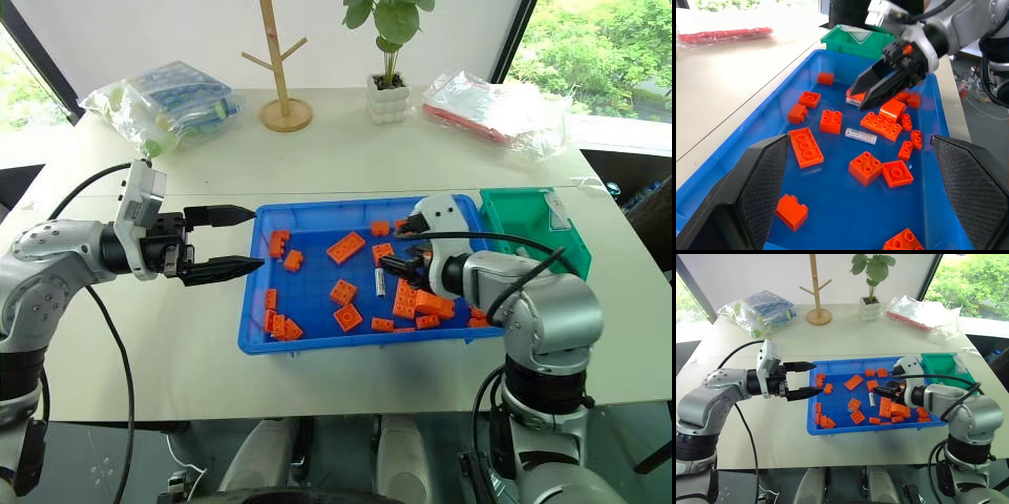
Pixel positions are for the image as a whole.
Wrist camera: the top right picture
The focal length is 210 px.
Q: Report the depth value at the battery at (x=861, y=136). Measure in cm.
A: 28.5
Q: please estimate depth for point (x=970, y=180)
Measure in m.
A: 0.072
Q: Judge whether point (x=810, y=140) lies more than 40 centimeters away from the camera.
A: no
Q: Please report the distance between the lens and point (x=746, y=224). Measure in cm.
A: 6.0
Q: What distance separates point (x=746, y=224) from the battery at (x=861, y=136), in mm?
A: 232
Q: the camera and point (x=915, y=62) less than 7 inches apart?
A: no
